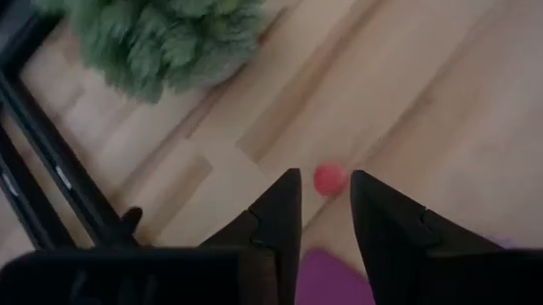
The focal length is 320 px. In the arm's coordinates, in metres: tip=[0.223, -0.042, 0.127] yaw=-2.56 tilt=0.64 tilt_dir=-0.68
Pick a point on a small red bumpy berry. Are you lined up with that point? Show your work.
Small red bumpy berry: pixel (330, 174)
Spot straight below the gripper: (351, 202)
Gap right in the image ~ -0.015 m
Gap up in the image ~ 0.021 m
Image right, in the arm's axes = (cos(yaw), sin(yaw)) = (cos(-2.56), sin(-2.56)) = (-0.836, -0.549)
Image up, in the arm's axes = (-sin(yaw), cos(yaw)) = (0.549, -0.836)
Move = gap right * image right + gap up * image up = -0.015 * (-0.836, -0.549) + 0.021 * (0.549, -0.836) = (0.024, -0.009) m
Goal = tip + move = (0.223, -0.042) + (0.024, -0.009) = (0.247, -0.051) m
Length of the move = sqrt(0.024**2 + (-0.009)**2) = 0.026 m
Lined up (within 0.02 m)? 0.026 >= 0.02, so no
